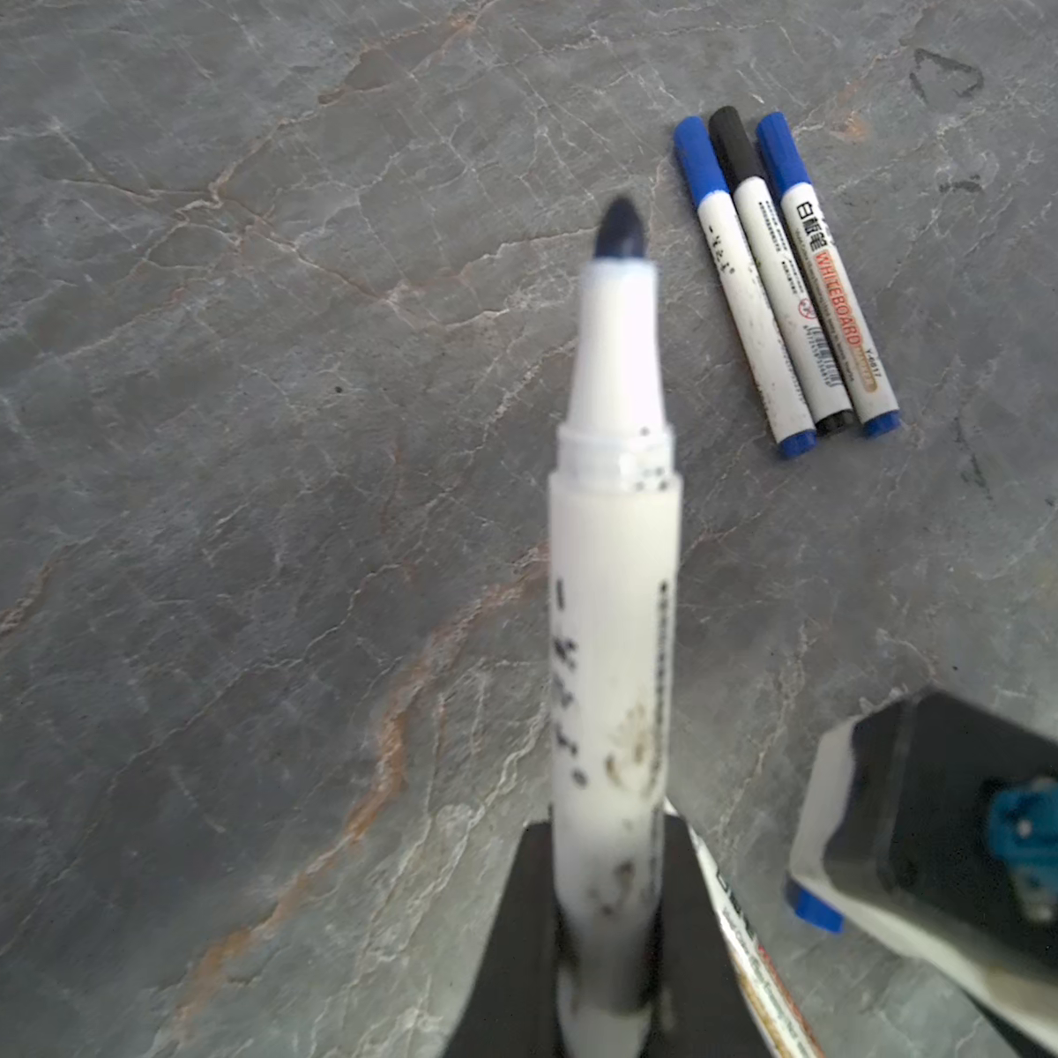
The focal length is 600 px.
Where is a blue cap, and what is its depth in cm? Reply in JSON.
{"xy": [694, 148], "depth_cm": 24.2}
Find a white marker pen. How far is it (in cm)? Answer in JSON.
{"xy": [741, 280], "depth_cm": 23.0}
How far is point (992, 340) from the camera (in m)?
0.269
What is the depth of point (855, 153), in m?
0.278
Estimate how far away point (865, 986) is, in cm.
19.0
